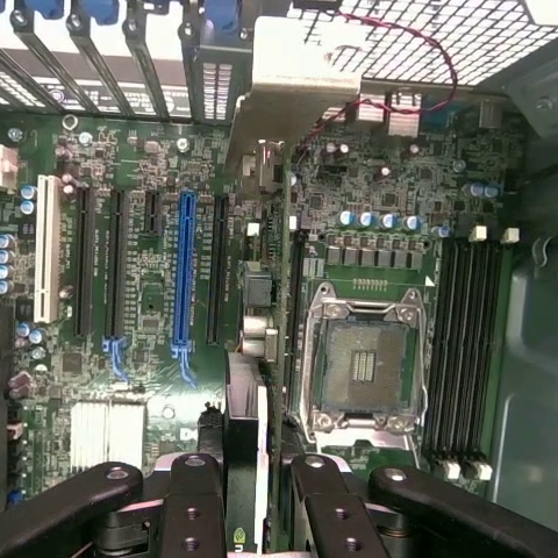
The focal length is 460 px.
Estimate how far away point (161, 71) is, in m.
0.199
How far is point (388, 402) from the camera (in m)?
0.290
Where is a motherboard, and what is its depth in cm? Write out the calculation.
Location: (147, 266)
Edge pixels: (10, 305), (441, 295)
Size in pixels = √((441 - 10)² + (305 - 295)²) = 431 px
True size ≈ 26.8 cm
Depth = focal length · true size / size in pixels = 460 · 26.8 / 431 = 28.6 cm
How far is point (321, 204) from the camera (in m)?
0.280
